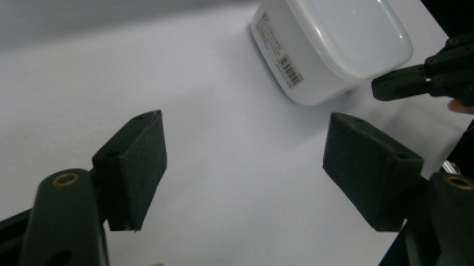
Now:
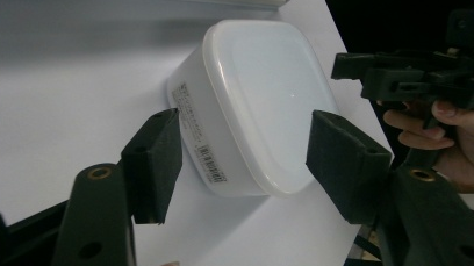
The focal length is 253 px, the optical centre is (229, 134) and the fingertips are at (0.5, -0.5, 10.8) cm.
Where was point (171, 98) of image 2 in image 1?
[254, 30]
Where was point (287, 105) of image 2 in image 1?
[351, 19]
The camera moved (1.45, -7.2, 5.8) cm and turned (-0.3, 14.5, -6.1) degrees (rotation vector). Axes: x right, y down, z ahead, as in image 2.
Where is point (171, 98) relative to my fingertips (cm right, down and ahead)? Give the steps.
Match in image 1: (254, 30)
Lens distortion: small
Corrected for the turn = (254, 30) rotated by (0.3, -14.5, 6.1) degrees = (201, 28)
Parallax in y = 28 − 98 = -70 px
Pixels from centre = 28 − 134 = -106 px
Depth = (focal length × move down − pixels from centre × move ahead) / parallax = (253 × (-7.2) − (-106) × 5.8) / (-70) = (-1821.6 − (-614.8)) / (-70) = -1206.8 / (-70) = 17.2 cm
Right of the camera = (x − centre x) × depth / focal length = (171 − 229) × 17.2 / 253 = -3.9 cm
Down from the camera = (y − centre y) × depth / focal length = (98 − 134) × 17.2 / 253 = -2.4 cm
Offset = (right, down, depth) − fingertips = (-3.9, -2.4, 17.2) − (0.5, -0.5, 10.8) = (-4.4, -1.9, 6.4) cm
If I closed now, would that point be between the fingertips? no
